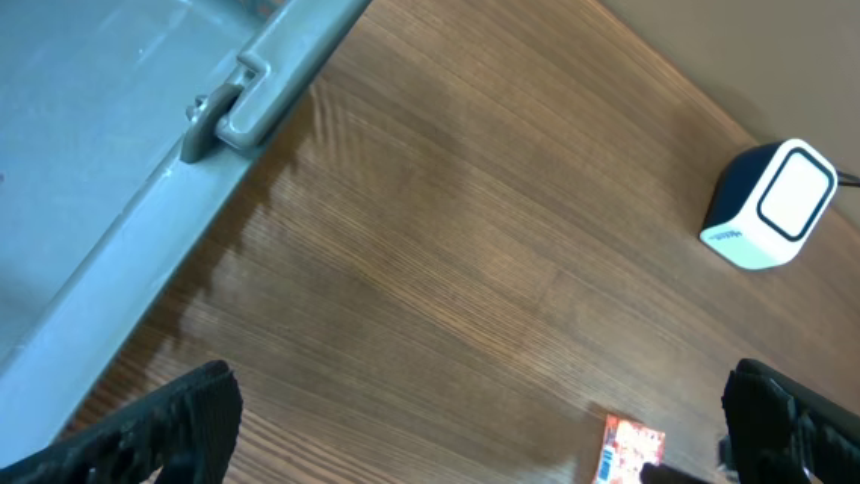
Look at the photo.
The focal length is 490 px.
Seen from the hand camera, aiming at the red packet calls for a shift down.
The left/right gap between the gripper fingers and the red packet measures 14.0 centimeters to the right.
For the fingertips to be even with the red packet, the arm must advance 25.1 centimeters.
